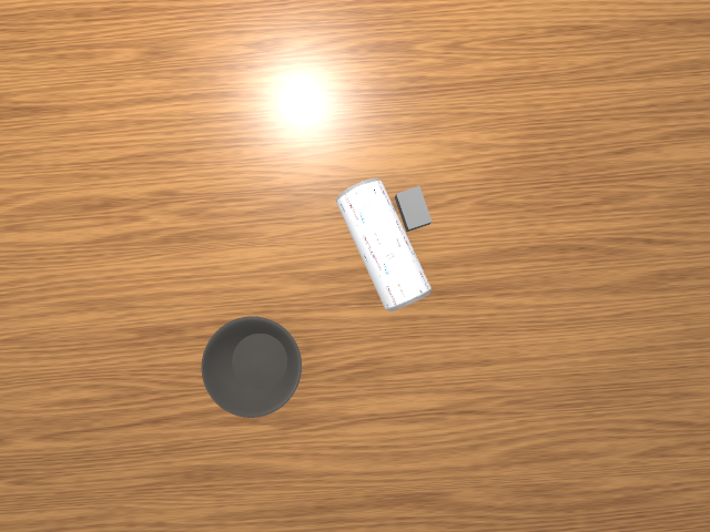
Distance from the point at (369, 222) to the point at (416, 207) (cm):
6.2
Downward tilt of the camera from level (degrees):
86
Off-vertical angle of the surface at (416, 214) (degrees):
90
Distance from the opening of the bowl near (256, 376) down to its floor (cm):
4.3
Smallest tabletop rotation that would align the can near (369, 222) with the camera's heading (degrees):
25
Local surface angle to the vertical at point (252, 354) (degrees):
90
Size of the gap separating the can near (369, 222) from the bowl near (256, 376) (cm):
9.8
